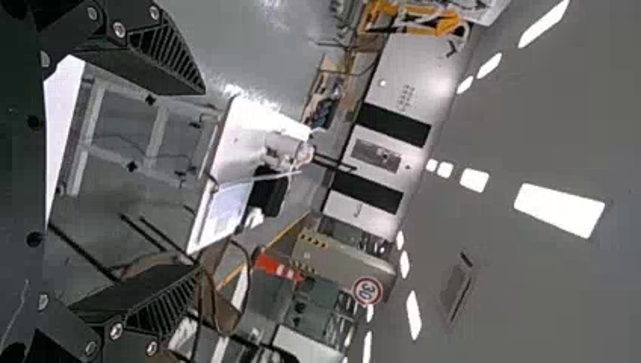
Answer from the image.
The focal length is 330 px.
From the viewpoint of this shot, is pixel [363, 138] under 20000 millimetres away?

yes

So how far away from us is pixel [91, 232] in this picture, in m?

approx. 1.672 metres

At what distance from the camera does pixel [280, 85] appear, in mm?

approx. 3393 millimetres

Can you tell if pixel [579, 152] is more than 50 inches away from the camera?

yes

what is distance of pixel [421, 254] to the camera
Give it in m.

approx. 6.108 metres

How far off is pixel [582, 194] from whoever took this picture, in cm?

approx. 238.9 centimetres

